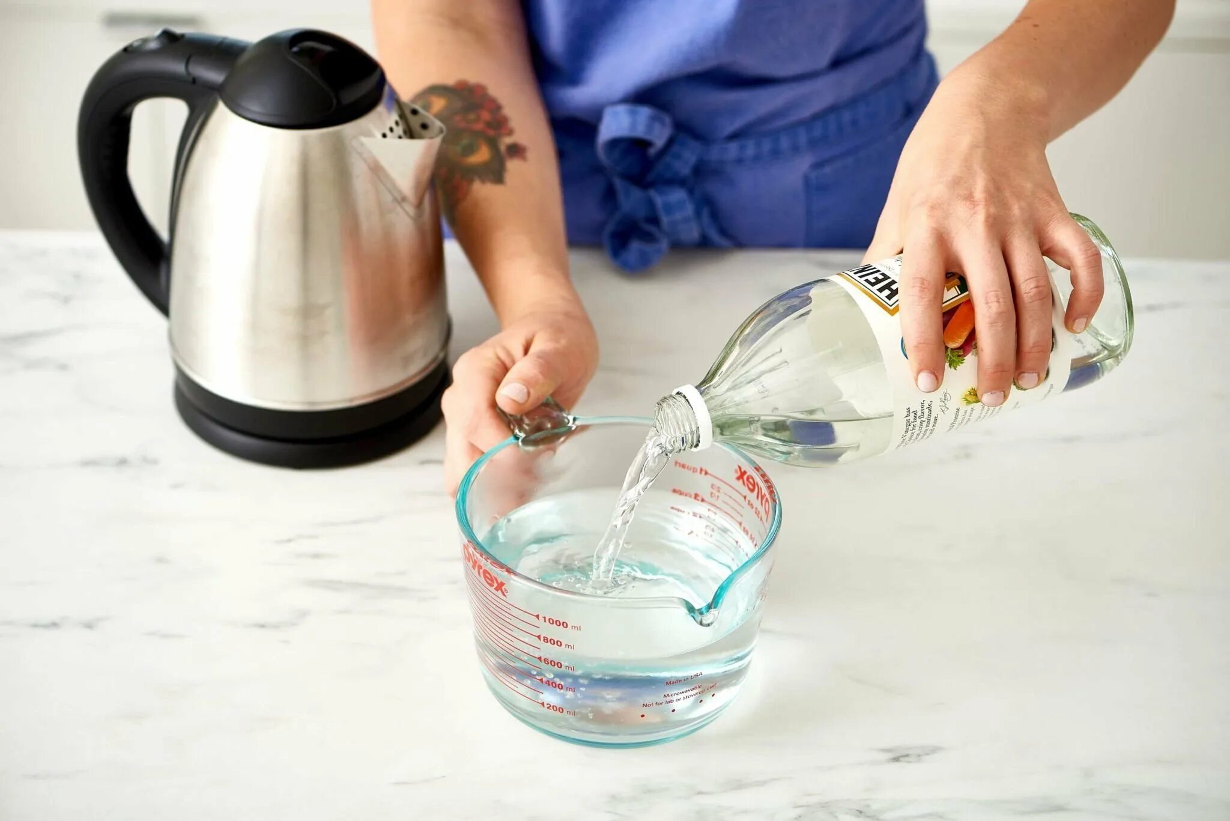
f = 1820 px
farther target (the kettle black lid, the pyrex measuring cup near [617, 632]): The kettle black lid.
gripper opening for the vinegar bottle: 9 cm.
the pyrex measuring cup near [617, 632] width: 16 cm.
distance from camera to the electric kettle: 97 cm.
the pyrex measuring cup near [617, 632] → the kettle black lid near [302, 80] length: 34 cm.
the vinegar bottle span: 24 cm.
